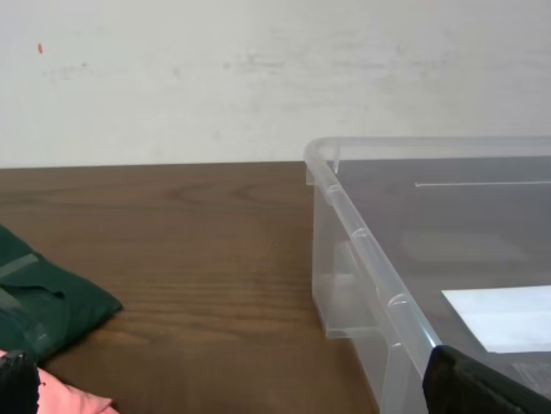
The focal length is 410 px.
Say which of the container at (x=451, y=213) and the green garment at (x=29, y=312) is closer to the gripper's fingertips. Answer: green garment
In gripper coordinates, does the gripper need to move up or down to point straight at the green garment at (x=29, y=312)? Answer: down
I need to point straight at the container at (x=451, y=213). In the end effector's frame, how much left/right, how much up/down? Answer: right by 19.9 cm, then down by 7.3 cm
